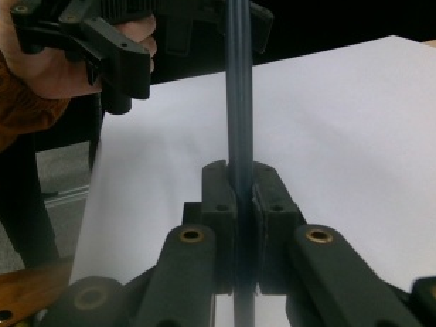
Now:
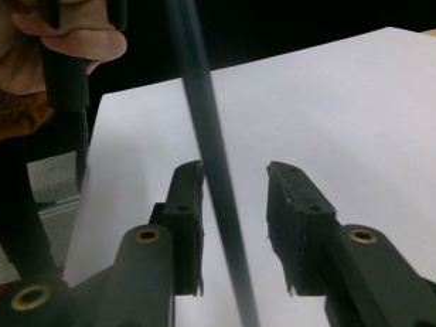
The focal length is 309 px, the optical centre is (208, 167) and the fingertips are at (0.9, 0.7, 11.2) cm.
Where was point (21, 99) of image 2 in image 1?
[48, 102]
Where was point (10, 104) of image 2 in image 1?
[39, 105]
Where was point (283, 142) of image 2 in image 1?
[285, 146]
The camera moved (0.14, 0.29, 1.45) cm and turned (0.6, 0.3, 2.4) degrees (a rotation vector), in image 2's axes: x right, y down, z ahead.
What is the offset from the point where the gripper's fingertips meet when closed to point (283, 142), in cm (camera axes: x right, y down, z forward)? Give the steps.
In image 1: (285, 146)
Lens distortion: small
With the camera's turn undone = (285, 146) rotated by (-0.6, -0.3, -2.4) degrees = (282, 146)
Disparity in y = 146 − 142 = 4 px, too small to triangulate
Depth by eye ≈ 30.0 cm
Right of the camera = (x − centre x) × depth / focal length = (283 − 208) × 30.0 / 309 = 7.3 cm
Down from the camera = (y − centre y) × depth / focal length = (142 − 167) × 30.0 / 309 = -2.4 cm
Offset = (right, down, depth) − fingertips = (7.3, -2.4, 30.0) − (0.9, 0.7, 11.2) = (6.4, -3.1, 18.8) cm
Between the fingers? no
